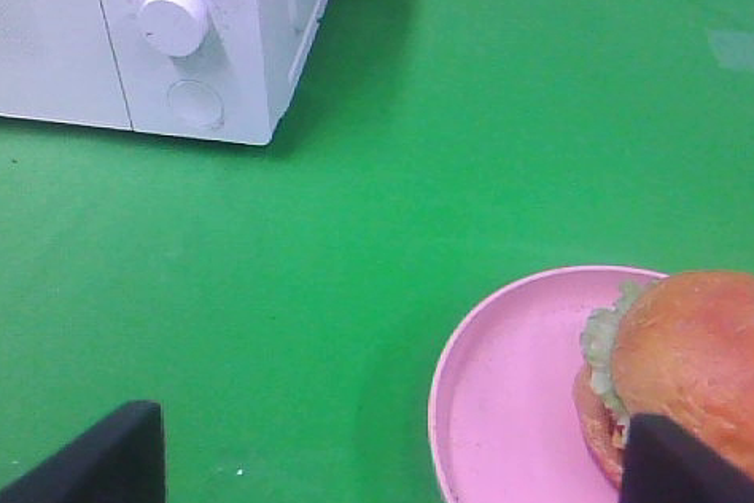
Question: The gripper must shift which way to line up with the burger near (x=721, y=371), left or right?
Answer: Right, as far as I can tell.

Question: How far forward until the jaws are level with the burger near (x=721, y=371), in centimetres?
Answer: 17.3 cm along the approach axis.

